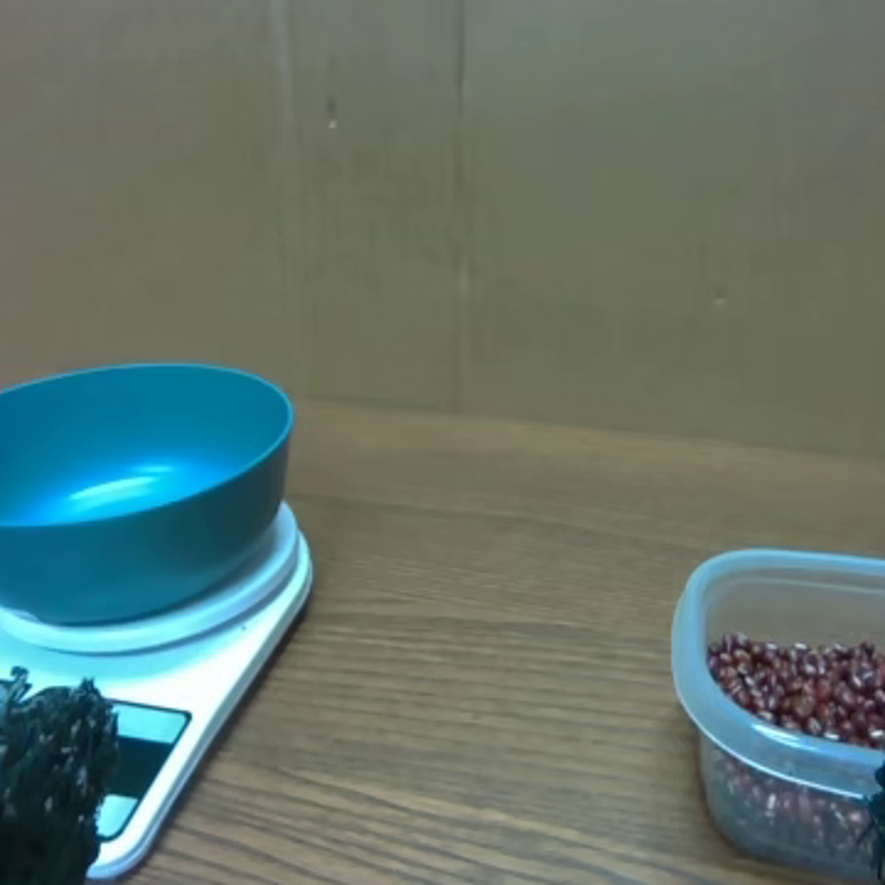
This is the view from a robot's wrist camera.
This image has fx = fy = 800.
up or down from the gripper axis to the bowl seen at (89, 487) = down
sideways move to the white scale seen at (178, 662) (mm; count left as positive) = +142
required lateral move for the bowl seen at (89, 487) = left
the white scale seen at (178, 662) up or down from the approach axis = down
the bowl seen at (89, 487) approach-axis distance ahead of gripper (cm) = 30.2
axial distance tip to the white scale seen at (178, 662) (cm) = 19.7
